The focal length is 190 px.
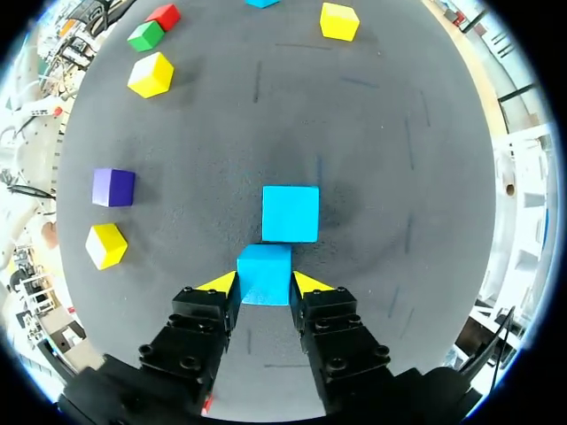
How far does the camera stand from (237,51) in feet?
0.402

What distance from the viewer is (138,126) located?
131 mm

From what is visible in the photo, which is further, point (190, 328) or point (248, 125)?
point (248, 125)

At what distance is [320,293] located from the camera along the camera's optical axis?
7.4 centimetres

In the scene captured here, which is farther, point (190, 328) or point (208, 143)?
point (208, 143)

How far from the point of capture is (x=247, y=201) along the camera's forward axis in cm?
12.8

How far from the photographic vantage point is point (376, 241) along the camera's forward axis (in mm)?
123

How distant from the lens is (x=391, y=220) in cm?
12.2

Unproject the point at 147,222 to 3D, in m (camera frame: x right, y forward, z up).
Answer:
(-0.105, 0.134, -0.014)

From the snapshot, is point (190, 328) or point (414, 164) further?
point (414, 164)

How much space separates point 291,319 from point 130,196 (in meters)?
0.170

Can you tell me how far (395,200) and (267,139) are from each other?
107mm

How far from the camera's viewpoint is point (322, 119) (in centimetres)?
12.2

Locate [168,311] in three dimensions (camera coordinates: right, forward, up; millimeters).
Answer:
(-97, 137, -99)

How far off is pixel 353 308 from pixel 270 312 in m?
0.084

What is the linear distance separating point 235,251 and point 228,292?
0.054 meters

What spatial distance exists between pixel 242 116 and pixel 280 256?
10.0cm

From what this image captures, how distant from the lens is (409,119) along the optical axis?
4.57 inches

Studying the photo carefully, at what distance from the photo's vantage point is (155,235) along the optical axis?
134 mm

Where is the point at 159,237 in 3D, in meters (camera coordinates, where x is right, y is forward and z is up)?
(-0.093, 0.133, -0.026)
